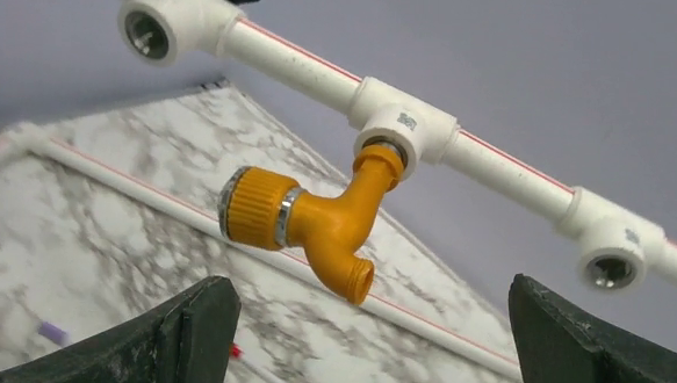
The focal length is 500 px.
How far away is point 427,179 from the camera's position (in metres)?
0.797

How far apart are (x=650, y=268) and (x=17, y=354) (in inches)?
22.24

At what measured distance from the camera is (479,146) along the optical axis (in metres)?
0.306

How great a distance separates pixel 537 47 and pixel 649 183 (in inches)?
8.63

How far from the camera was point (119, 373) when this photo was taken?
0.086m

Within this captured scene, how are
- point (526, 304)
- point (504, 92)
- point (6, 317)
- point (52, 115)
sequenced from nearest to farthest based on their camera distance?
point (526, 304) < point (6, 317) < point (504, 92) < point (52, 115)

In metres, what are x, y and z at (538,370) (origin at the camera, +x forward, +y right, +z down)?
(0.113, 0.047, 0.043)

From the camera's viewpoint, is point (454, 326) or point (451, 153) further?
point (454, 326)

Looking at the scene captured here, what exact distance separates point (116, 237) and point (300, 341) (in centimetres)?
26.3

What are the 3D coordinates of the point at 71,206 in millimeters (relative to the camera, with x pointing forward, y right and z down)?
(668, -334, 19)

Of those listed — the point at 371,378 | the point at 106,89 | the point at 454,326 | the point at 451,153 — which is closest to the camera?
the point at 451,153

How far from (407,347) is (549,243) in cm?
25.2

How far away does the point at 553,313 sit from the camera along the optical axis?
10.4 centimetres

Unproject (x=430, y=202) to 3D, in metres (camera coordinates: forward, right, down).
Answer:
(0.809, 0.150, 0.018)

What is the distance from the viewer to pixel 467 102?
71.0cm

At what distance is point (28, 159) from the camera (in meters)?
0.702

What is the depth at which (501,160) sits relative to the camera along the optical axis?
1.002 feet

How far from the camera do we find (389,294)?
72.9cm

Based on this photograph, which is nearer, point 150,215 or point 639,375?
point 639,375

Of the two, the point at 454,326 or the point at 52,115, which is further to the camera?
the point at 52,115

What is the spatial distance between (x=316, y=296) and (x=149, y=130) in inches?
15.00

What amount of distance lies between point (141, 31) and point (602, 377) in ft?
0.977

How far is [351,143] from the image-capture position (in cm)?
88.0
